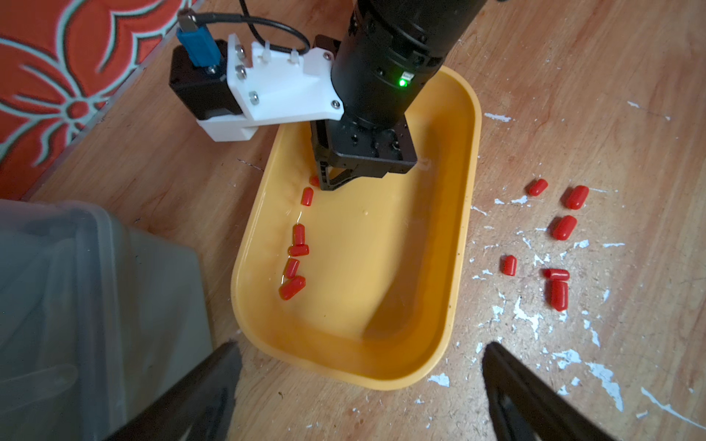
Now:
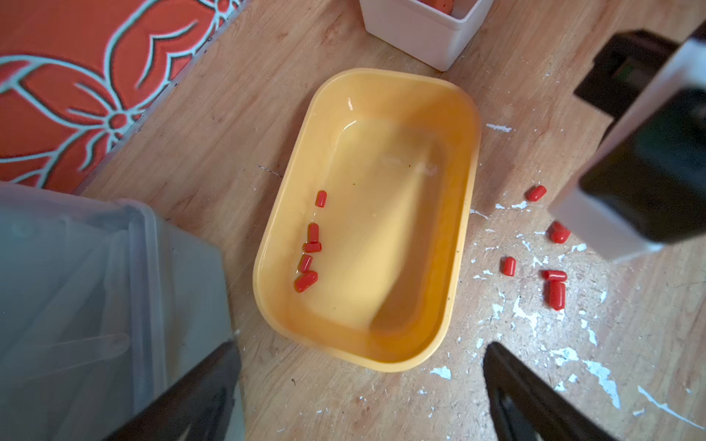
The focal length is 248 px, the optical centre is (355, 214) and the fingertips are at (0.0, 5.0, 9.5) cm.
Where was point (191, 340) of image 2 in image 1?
[163, 359]
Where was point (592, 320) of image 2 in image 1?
[595, 320]
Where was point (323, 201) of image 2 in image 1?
[309, 200]
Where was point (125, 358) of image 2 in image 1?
[72, 394]
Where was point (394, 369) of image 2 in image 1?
[391, 387]
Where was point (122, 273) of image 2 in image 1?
[67, 290]
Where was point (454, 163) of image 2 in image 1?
[452, 156]
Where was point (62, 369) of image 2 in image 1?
out of view
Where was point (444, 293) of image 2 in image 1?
[445, 299]
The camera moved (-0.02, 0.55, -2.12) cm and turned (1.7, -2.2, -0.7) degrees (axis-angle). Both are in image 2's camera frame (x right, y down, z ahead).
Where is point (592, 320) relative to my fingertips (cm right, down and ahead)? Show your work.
Same point in image 1: (595, 320)
Lens distortion: small
Corrected for the turn = (595, 320) rotated by (-1.7, 2.2, 0.7) degrees = (616, 336)
Parallax in x = 616 - 592 = 24 px
Pixels from centre = 616 - 355 = 261 px
Depth = (focal length * move right - pixels from centre * move ahead) / parallax = (248 * (-0.02) - 261 * (-2.12)) / 24 = (-4.96 - (-553.32)) / 24 = 548.36 / 24 = 22.8 cm
Right of the camera ~ 21.9 cm
Down from the camera ~ 9.2 cm
From the fingertips = (right, down, depth) - fingertips = (21.9, 9.2, 22.8) - (0.0, 5.0, 9.5) = (21.9, 4.2, 13.3) cm
If I closed now, would that point be between the fingertips? no
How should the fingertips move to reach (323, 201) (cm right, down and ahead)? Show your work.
Same point in image 1: (309, 200)
Lens distortion: small
Corrected for the turn = (309, 200) rotated by (-1.7, 2.2, 0.7) degrees = (319, 207)
Parallax in y = 207 - 201 = 6 px, too small to triangulate
Depth by eye ~ 28.6 cm
Right of the camera ~ -3.7 cm
Down from the camera ~ -1.3 cm
From the fingertips = (right, down, depth) - fingertips = (-3.7, -1.3, 28.6) - (0.0, 5.0, 9.5) = (-3.7, -6.3, 19.1) cm
If I closed now, would that point be between the fingertips? no
